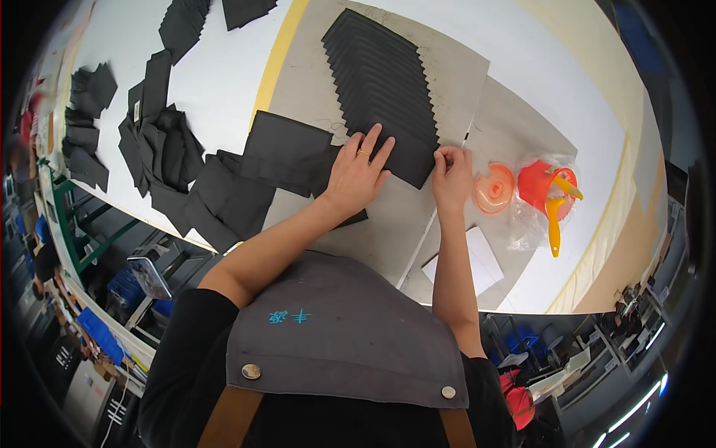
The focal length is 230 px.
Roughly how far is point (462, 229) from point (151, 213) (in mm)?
720

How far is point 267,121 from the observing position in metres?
0.369

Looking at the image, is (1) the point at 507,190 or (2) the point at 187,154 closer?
(2) the point at 187,154

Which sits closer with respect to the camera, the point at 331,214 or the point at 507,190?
the point at 331,214

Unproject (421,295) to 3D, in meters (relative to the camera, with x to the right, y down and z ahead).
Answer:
(0.168, 0.189, 0.530)

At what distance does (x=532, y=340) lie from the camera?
184.3 cm

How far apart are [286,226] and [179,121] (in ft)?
1.118

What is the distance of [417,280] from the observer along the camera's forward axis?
0.513m

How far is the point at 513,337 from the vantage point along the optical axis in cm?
165.3

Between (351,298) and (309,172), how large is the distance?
0.255 metres

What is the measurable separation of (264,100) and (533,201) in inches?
21.17

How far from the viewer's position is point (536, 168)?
1.168 feet

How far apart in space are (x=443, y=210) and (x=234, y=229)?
409 millimetres

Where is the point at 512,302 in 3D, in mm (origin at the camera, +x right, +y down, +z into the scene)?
(520, 271, 580)

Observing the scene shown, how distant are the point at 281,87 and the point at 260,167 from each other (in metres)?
0.155

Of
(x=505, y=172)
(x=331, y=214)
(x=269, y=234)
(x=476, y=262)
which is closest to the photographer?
(x=269, y=234)

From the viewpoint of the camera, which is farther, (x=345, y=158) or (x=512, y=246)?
(x=512, y=246)

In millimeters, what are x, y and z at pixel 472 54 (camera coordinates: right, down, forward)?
(230, -319, 313)

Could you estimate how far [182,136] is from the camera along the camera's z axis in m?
0.350

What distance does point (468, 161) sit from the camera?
1.195ft

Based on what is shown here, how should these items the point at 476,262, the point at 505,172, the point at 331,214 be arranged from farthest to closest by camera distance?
the point at 476,262 → the point at 505,172 → the point at 331,214

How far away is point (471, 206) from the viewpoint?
443mm

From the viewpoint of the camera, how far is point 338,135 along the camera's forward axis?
0.386 metres
